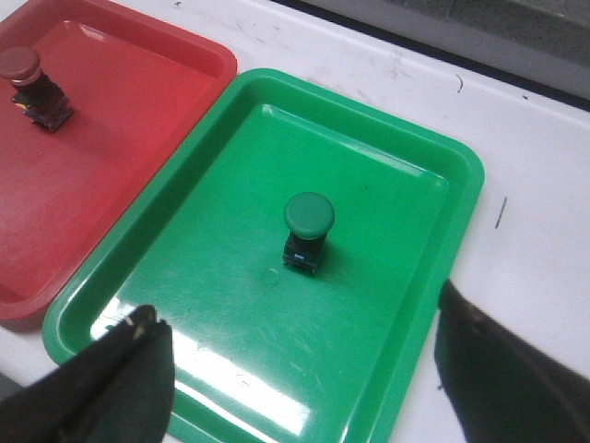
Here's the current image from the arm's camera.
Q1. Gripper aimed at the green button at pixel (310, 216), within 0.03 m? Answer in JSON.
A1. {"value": false}

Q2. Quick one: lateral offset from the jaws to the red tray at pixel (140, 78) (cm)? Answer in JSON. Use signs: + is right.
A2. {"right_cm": -16.9}

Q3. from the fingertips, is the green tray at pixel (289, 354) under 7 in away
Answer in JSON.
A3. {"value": false}

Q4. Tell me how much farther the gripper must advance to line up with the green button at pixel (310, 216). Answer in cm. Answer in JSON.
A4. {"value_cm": 21.0}

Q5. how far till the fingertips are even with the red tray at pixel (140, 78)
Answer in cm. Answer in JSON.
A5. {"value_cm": 41.0}

